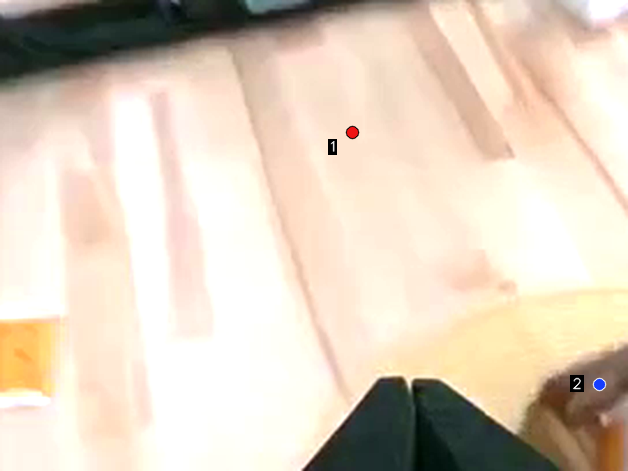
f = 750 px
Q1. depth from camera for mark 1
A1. 540 mm

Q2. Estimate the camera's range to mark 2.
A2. 328 mm

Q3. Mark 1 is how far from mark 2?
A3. 273 mm

